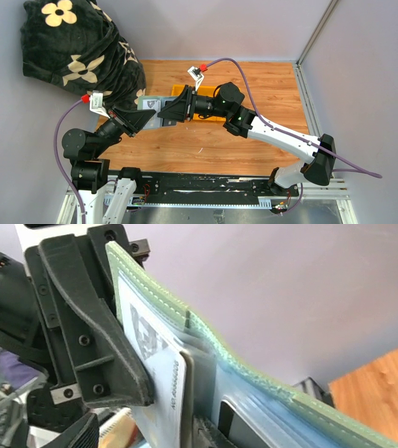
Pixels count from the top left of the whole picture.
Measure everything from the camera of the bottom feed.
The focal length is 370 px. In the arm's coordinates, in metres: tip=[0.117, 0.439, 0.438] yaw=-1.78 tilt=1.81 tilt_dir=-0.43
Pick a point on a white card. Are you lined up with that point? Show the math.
White card: pixel (170, 397)
Going straight down, the gripper lands at: (171, 445)
Gap right in the image ≈ 0.016 m
Gap up in the image ≈ 0.000 m
Image right, in the arm's axes = (cos(yaw), sin(yaw)) = (cos(-1.78), sin(-1.78)) = (-0.208, -0.978)
Image up, in the arm's axes = (-sin(yaw), cos(yaw)) = (0.978, -0.208)
Move = gap right × image right + gap up × image up = 0.016 × (-0.208, -0.978) + 0.000 × (0.978, -0.208) = (-0.003, -0.016) m
New position = tip + move = (0.117, 0.439) + (-0.003, -0.016) = (0.114, 0.423) m
Length of the move = √((-0.003)² + (-0.016)²) = 0.016 m
Lined up (within 0.02 m)? 0.016 < 0.02, so yes
